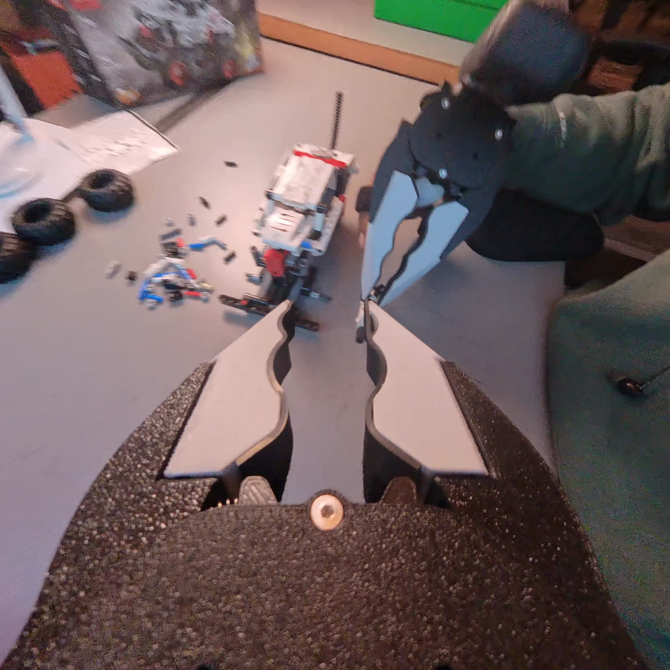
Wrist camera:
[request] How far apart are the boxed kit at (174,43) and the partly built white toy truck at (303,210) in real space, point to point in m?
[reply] 0.405m.
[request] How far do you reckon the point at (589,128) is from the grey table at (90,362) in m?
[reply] 0.515m.
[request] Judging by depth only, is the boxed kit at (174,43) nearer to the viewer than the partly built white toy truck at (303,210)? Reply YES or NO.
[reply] NO.
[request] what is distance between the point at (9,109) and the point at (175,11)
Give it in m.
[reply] 0.254m.
